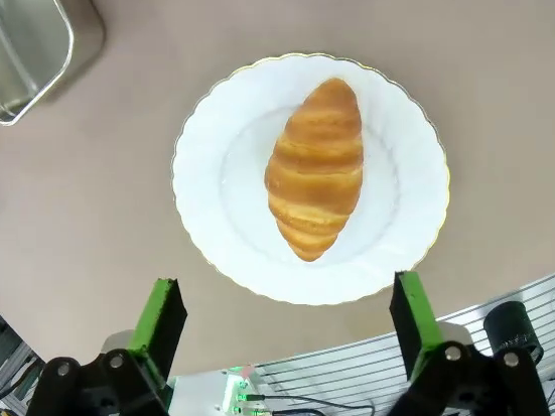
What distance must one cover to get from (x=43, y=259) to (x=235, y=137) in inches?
12.87

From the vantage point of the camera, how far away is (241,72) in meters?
0.246

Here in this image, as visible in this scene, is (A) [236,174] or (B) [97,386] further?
(A) [236,174]

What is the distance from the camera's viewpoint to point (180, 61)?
260 mm

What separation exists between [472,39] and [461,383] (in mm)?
216

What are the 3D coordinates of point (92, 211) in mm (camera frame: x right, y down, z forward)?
(-192, 3, 348)

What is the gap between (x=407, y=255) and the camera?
273 millimetres

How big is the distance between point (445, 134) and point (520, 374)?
0.643ft

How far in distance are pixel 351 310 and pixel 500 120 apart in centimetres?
19.9

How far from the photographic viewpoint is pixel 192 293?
35.0 cm

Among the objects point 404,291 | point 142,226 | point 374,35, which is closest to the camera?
point 404,291

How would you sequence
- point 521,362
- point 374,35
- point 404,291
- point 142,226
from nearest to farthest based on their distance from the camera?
point 521,362
point 404,291
point 374,35
point 142,226

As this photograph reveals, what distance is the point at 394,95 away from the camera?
231 millimetres

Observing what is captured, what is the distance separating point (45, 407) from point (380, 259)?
252mm

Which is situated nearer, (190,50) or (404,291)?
(404,291)

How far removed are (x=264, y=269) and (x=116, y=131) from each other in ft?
0.588

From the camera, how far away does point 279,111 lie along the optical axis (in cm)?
25.7

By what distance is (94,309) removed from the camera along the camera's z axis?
0.413 meters

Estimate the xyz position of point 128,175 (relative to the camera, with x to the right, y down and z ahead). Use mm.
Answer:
(-136, -30, 317)

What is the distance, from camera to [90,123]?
304 mm

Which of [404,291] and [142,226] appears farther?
[142,226]

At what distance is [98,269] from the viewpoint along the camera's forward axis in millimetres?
380

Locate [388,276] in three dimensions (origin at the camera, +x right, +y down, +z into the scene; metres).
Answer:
(0.089, 0.055, 0.284)
